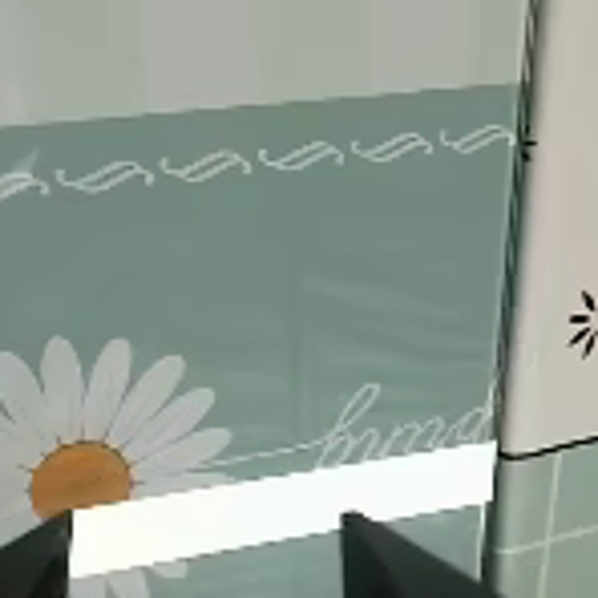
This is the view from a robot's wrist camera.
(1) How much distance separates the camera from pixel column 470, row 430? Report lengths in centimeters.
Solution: Somewhere near 41.8cm.
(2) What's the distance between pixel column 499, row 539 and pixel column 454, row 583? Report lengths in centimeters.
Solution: I get 30.2cm.
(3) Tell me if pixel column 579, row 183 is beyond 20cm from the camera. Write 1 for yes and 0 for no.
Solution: 1
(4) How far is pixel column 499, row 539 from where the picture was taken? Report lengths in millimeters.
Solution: It's roughly 442mm from the lens.
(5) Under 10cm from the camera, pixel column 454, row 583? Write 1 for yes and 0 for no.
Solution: 0
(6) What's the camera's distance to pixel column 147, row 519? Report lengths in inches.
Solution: Estimated at 14.4in.
